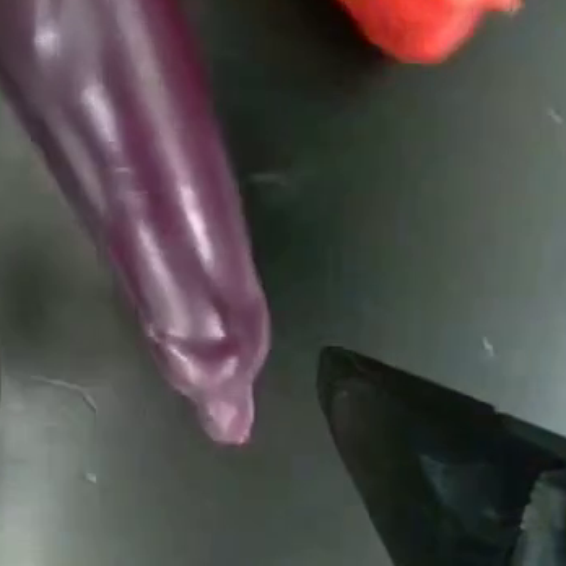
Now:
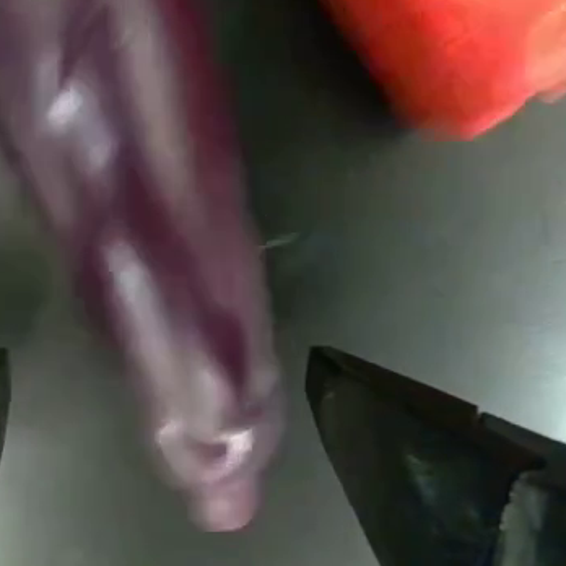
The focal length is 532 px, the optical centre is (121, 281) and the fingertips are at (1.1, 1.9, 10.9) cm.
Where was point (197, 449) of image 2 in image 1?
[197, 352]
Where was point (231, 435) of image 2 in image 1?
[224, 343]
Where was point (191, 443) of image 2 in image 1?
[192, 346]
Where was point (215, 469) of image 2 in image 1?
[214, 374]
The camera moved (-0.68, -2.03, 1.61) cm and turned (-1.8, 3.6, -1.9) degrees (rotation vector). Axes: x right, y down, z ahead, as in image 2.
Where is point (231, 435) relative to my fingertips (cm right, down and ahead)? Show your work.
In image 1: (224, 343)
Lens distortion: small
Corrected for the turn = (224, 343) rotated by (1.8, -3.6, 1.9) degrees = (188, 328)
Parallax in y = 328 - 435 = -107 px
Pixels from centre = 328 - 281 = 47 px
Depth = (focal length * move down - pixels from centre * move ahead) / parallax = (532 * (-2.03) - 47 * 1.61) / (-107) = (-1079.96 - 75.67) / (-107) = -1155.63 / (-107) = 10.8 cm
Right of the camera = (x - centre x) * depth / focal length = (231 - 121) * 10.8 / 532 = 2.2 cm
Down from the camera = (y - centre y) * depth / focal length = (435 - 281) * 10.8 / 532 = 3.1 cm
Offset = (right, down, depth) - fingertips = (2.2, 3.1, 10.8) - (1.1, 1.9, 10.9) = (1.1, 1.2, -0.1) cm
Would closing now pinch that exact spot? maybe
